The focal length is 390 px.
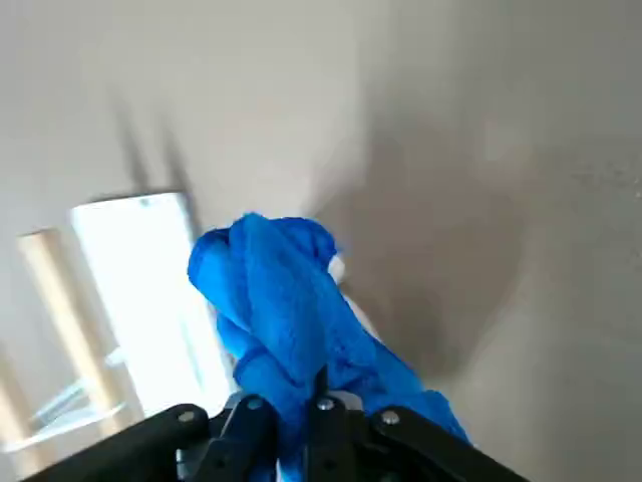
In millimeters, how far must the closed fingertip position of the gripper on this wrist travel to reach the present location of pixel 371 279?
133

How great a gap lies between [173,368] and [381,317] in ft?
0.653

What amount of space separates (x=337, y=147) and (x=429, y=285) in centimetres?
11.3

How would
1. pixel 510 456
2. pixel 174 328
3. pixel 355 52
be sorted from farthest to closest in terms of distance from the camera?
1. pixel 174 328
2. pixel 510 456
3. pixel 355 52

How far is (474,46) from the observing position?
214 mm

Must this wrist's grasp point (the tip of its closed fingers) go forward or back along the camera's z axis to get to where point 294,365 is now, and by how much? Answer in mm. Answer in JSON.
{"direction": "back", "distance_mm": 35}

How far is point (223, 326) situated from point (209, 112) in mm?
179

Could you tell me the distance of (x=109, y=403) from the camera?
0.833ft

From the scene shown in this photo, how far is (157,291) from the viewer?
32.9 cm

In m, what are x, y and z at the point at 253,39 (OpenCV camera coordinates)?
(-0.044, -0.131, 0.245)

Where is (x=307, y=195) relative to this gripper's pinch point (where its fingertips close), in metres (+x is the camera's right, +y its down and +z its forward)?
(-0.002, -0.086, 0.115)

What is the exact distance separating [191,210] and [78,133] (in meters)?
0.112

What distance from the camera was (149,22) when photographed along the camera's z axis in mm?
260

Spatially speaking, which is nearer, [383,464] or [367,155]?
[383,464]

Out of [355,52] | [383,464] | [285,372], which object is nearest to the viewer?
[383,464]

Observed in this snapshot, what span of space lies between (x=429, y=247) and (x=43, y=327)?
0.396m

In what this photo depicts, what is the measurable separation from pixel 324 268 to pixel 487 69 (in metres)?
0.154

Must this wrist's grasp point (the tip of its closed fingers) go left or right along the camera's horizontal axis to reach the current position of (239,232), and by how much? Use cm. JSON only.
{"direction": "left", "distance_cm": 2.2}

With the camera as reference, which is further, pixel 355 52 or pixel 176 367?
pixel 176 367

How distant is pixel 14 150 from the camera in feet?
1.086

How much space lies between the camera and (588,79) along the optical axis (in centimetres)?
20.5

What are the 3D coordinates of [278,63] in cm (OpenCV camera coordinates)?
(-2.8, -11.6, 24.6)

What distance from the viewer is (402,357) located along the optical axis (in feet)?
0.966

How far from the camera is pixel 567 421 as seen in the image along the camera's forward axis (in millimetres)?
274

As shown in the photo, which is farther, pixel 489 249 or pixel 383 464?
pixel 489 249

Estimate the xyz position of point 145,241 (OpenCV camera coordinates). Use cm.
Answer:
(-14.4, -0.4, 31.7)

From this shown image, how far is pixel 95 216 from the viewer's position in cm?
32.7
